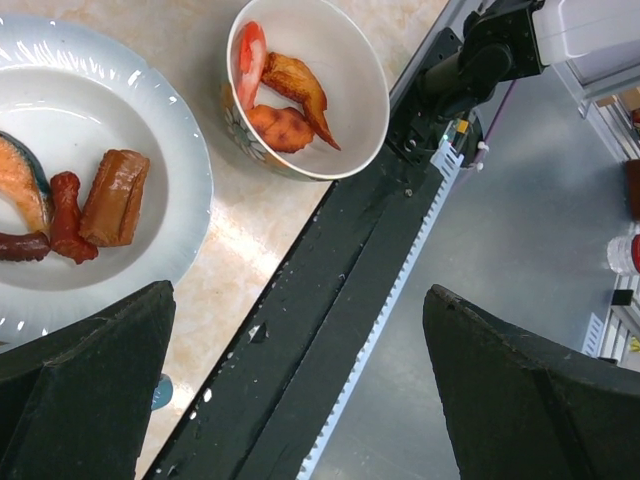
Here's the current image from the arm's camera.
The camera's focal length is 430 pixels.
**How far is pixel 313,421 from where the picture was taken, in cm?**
approximately 38.7 cm

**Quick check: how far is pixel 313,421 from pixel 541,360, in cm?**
approximately 33.6 cm

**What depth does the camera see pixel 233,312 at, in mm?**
approximately 364 mm

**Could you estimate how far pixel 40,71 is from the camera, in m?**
approximately 0.272 m

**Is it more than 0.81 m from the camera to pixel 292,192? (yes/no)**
no

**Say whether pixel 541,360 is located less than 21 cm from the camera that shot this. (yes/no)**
yes

